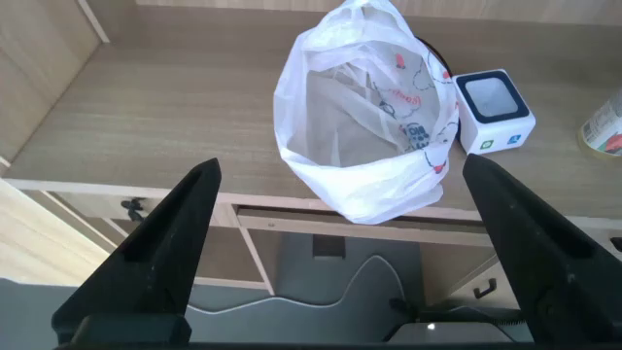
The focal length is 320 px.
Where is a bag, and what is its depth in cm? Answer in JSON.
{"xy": [365, 103], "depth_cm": 49.5}
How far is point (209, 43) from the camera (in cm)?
60.1
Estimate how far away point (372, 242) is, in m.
1.089
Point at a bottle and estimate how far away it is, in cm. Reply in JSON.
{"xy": [601, 129], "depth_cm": 43.5}
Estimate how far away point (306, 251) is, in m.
1.070
